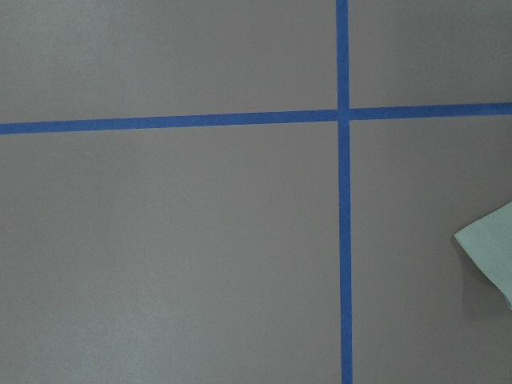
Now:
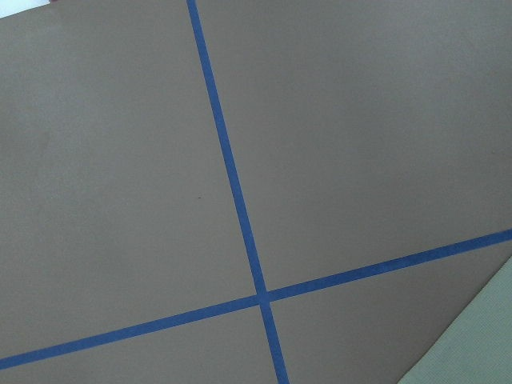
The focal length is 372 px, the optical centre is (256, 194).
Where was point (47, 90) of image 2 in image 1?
out of view
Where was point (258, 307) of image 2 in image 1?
[335, 121]
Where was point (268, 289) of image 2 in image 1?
[351, 107]
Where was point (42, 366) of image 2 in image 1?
[93, 137]
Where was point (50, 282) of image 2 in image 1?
[108, 49]
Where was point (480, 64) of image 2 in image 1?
out of view
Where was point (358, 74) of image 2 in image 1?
out of view
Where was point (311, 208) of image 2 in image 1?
[426, 23]
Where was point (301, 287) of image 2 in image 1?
[389, 112]
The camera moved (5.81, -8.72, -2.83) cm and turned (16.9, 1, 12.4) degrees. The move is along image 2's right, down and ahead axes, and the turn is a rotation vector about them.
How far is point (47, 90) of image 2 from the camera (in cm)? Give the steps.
In image 1: out of view, so can't triangulate
Estimated depth ≈ 42.7 cm
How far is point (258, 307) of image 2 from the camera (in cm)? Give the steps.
In image 1: (335, 121)
Lens distortion: small
With the camera's turn undone = (335, 121) rotated by (-16.9, -1, -12.4) degrees = (321, 217)
Shift in y = 217 - 307 = -90 px
Pixels from centre = 217 - 194 = 23 px
Depth = (focal length * move down - pixels from centre * move ahead) / shift = (372 * (-8.72) - 23 * (-2.83)) / (-90) = (-3243.84 - (-65.09)) / (-90) = -3178.75 / (-90) = 35.3 cm
